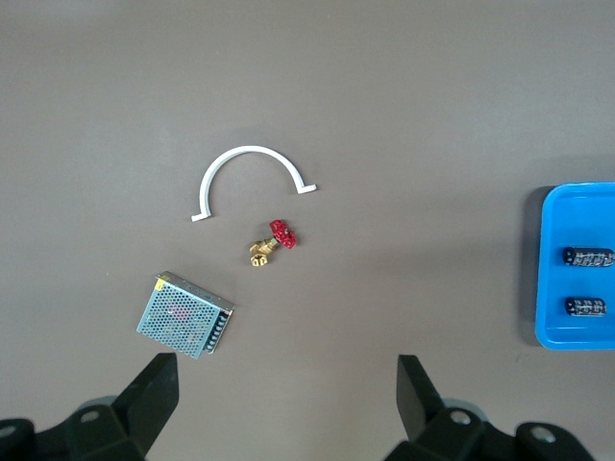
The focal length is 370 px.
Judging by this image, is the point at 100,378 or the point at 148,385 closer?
the point at 148,385

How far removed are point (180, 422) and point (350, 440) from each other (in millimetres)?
304

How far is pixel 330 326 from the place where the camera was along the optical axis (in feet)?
2.049

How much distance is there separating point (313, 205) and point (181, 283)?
249 millimetres

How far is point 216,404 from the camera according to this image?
653 millimetres

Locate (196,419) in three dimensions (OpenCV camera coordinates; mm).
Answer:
(-203, 329, 658)

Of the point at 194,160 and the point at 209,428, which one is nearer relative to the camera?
the point at 194,160

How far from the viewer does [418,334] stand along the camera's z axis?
622 mm

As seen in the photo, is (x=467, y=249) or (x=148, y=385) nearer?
(x=148, y=385)

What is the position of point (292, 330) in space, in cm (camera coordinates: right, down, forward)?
(-3.0, 16.2, 62.8)

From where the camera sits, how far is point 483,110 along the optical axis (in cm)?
56.7

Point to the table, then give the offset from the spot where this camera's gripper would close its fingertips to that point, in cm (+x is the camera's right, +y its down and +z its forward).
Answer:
(286, 376), offset (-3.0, 18.1, 47.6)

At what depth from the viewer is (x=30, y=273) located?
627 mm

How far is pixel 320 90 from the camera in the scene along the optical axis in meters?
0.570

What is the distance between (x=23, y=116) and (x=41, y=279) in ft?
0.876

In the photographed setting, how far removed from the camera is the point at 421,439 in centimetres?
9.3

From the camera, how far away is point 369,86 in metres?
0.567

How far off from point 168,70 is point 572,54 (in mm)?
611
